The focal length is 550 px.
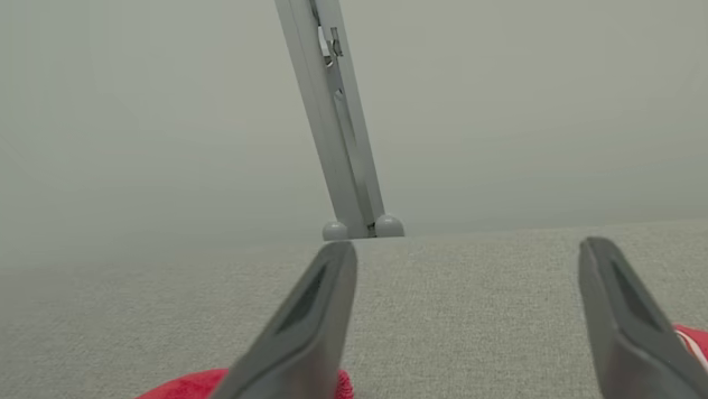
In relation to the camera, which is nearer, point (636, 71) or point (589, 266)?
point (589, 266)

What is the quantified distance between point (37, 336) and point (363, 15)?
459 mm

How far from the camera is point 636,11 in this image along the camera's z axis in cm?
56.4

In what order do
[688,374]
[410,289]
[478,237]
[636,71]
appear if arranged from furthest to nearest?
1. [636,71]
2. [478,237]
3. [410,289]
4. [688,374]

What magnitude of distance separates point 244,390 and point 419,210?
70.5 cm

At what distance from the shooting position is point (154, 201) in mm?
874

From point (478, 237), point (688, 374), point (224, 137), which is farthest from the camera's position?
point (224, 137)

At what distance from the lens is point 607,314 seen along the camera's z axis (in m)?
0.08

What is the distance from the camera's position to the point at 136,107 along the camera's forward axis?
806 millimetres

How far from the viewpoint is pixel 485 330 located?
324 millimetres

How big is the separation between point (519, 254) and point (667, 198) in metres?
0.36

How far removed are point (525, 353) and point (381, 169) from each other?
484 mm

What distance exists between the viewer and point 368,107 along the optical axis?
0.72 meters

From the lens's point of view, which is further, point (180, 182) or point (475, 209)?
point (180, 182)

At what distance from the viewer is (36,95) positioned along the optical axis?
0.84 meters

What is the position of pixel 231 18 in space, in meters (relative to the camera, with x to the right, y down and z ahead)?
(-0.145, -0.218, 0.709)

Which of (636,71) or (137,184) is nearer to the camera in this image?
(636,71)

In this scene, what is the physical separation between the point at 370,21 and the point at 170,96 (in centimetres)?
28.9

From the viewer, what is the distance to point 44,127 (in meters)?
0.87

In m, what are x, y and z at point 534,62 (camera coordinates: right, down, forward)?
(0.210, -0.162, 0.626)

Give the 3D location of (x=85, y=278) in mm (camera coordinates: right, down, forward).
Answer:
(-231, 70, 531)

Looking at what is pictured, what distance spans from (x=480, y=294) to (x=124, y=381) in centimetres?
22.4

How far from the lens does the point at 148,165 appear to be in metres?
0.85
